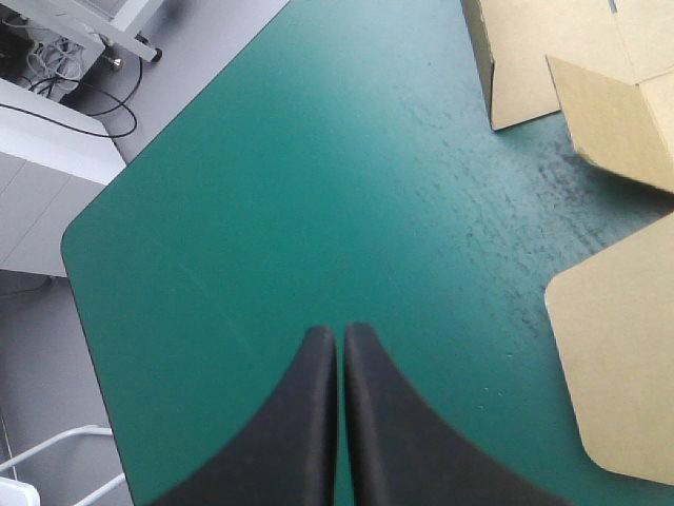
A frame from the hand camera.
Along the camera's viewing axis, the spot at pixel (25, 346) is 1919 millimeters out.
The nearer to the camera, of the spot at pixel (348, 477) and the spot at pixel (200, 106), is the spot at pixel (348, 477).
The distance from the camera to the spot at pixel (384, 239) minus the distance to the spot at pixel (433, 465) comes out to 378 millimeters.
The spot at pixel (380, 366) lies at a distance from the spot at pixel (384, 239) of about 350 millimeters.
The camera sees the spot at pixel (380, 366) at a depth of 95 millimeters.
The camera depth at the spot at pixel (302, 420) is 79 millimeters.
